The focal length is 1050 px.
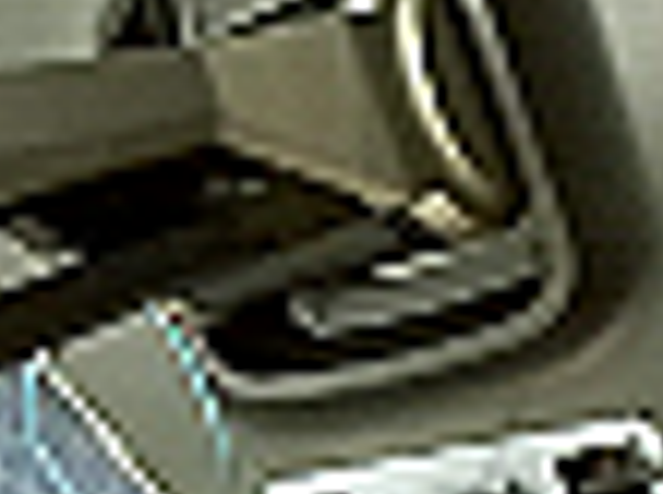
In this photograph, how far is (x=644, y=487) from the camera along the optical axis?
1.481 ft

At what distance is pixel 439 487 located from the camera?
1.640ft

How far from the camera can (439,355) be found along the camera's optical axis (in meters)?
0.478

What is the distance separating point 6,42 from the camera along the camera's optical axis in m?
0.606

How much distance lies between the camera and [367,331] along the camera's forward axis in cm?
53.2

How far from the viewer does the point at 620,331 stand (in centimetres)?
46.0

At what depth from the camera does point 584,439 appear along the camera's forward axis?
0.461m

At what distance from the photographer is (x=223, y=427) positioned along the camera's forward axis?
1.854ft

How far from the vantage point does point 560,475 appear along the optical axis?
0.469 m

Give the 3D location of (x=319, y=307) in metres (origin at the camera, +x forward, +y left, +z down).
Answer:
(0.557, 0.006, 0.032)
